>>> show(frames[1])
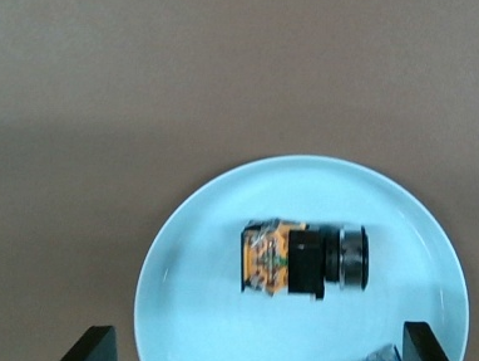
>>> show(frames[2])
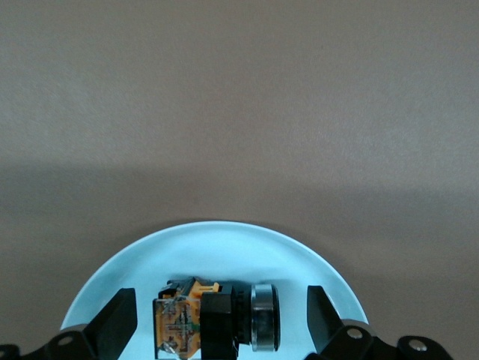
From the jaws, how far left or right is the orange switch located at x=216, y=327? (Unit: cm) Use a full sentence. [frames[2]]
The side-to-side move that centers the gripper on the orange switch located at x=216, y=327 is 0.3 cm left.
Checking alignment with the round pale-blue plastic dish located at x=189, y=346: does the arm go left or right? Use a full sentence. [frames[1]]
Compared with the jaws, the round pale-blue plastic dish located at x=189, y=346 is off to the left.
